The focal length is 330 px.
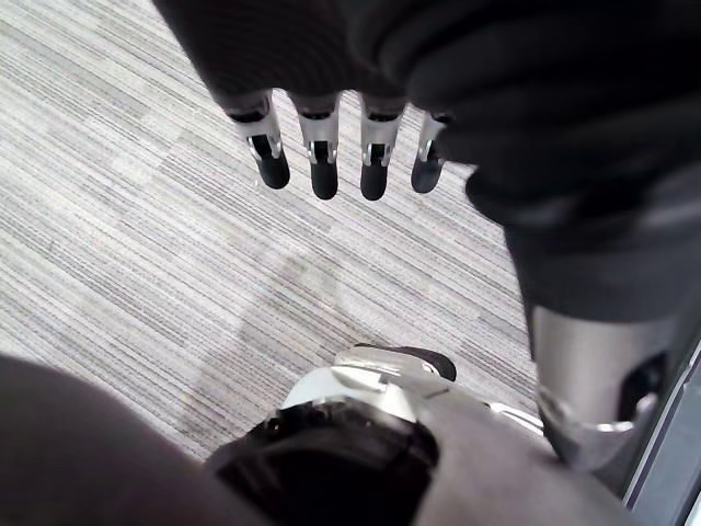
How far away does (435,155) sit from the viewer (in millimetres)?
153

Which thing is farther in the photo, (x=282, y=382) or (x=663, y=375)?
(x=282, y=382)

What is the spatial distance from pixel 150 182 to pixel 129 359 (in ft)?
1.06

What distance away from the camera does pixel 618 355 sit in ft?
0.21

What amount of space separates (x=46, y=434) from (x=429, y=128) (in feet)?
0.51

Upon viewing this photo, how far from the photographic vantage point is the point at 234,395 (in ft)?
1.90

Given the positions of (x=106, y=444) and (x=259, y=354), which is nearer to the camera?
(x=106, y=444)

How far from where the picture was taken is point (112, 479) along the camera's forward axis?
0.233 feet

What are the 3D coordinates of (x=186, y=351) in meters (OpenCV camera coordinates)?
(-0.306, 0.138, 0.585)

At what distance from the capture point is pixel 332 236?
61.5 centimetres

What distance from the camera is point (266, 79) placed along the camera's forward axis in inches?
3.46

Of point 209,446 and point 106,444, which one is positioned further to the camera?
point 209,446

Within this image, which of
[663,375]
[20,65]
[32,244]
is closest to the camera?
[663,375]

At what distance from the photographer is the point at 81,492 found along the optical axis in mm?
68

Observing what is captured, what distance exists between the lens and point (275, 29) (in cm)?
7.1

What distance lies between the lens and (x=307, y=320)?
1.955ft

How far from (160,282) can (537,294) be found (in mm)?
665

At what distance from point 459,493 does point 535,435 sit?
0.04m

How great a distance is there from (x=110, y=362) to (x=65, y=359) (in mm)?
79

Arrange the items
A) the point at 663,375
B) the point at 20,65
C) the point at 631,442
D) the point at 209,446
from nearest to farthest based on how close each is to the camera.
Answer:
the point at 663,375 < the point at 631,442 < the point at 209,446 < the point at 20,65

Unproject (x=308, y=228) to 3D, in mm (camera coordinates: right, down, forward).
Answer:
(-97, -83, 616)

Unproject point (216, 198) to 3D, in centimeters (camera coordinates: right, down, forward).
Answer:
(-26.9, -13.8, 62.0)

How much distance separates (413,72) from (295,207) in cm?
58.3
